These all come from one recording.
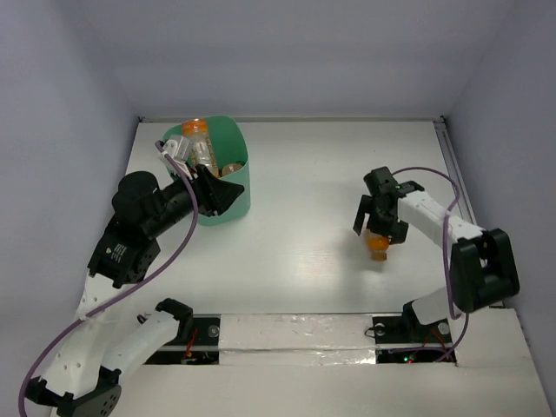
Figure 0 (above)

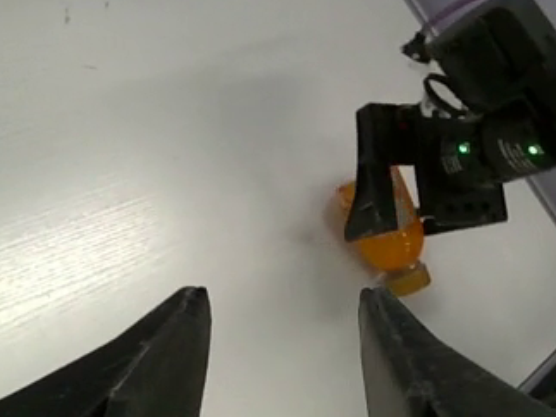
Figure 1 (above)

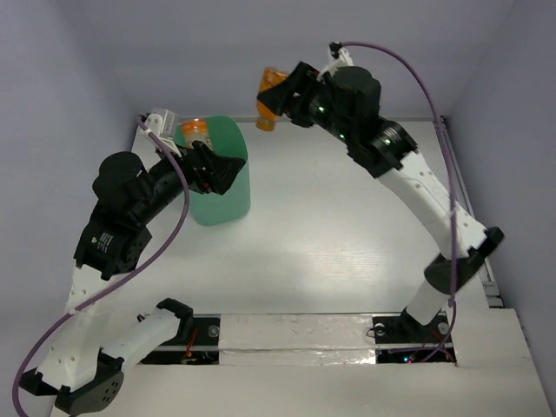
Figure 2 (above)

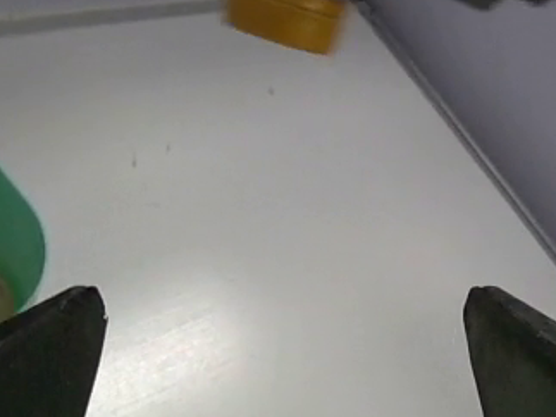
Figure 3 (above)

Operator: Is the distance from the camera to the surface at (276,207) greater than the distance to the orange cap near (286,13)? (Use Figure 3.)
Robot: Yep.
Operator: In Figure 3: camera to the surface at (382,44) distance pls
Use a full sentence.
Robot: Relative to the camera, the surface at (382,44) sits at a depth of 99.5 centimetres.
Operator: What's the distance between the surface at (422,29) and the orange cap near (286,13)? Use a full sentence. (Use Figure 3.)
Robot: The straight-line distance between the surface at (422,29) and the orange cap near (286,13) is 84.6 centimetres.
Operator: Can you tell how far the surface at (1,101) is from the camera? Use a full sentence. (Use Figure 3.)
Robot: The distance from the camera to the surface at (1,101) is 67.9 centimetres.
